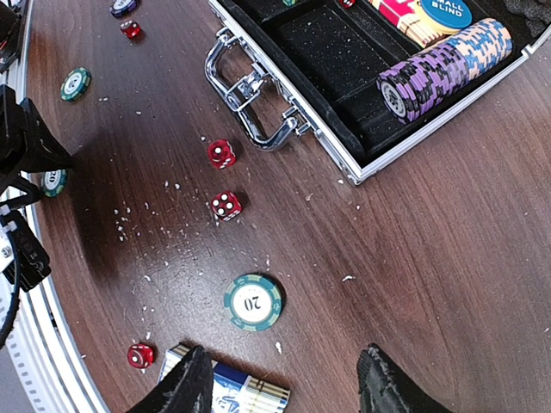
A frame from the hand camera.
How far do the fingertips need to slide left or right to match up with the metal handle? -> left by 2.4cm
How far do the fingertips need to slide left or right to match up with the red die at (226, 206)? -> left by 3.7cm
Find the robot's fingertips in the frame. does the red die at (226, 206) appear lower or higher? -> higher
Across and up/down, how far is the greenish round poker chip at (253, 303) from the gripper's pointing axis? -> left by 2.0cm, down by 4.9cm
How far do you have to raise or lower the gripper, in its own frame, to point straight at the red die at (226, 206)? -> up by 0.8cm
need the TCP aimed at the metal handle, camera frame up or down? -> up
